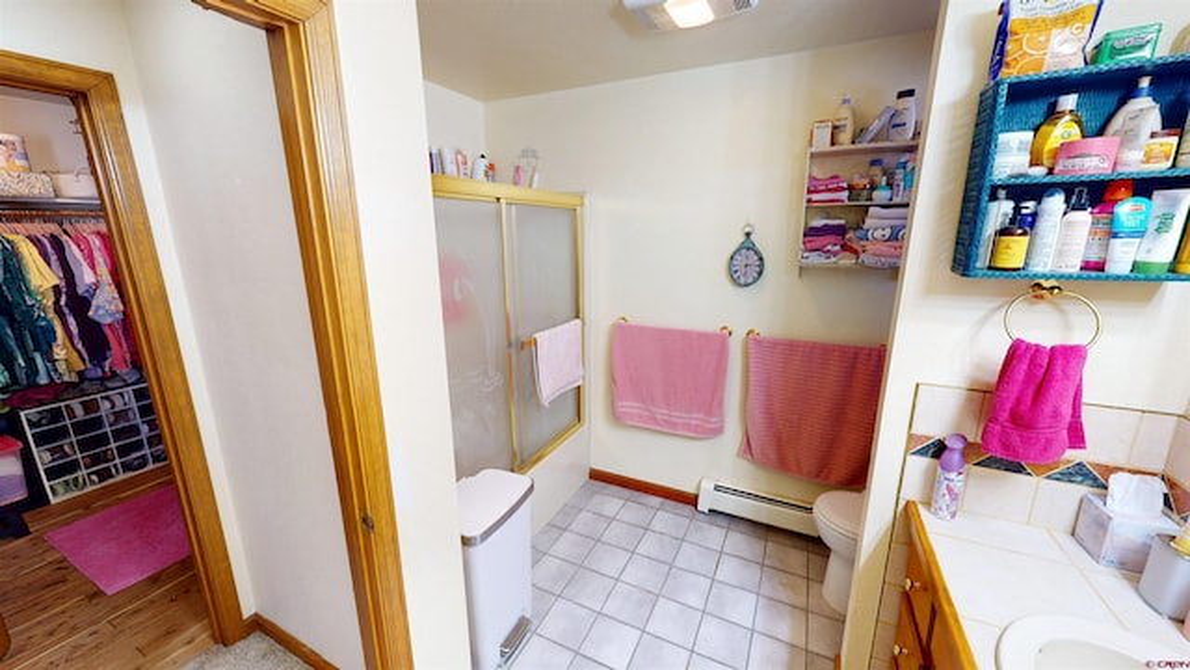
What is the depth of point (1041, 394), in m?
0.982
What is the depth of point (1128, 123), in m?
0.851
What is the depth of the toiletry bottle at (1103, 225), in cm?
90.2
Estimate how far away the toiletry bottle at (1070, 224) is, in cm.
90.9
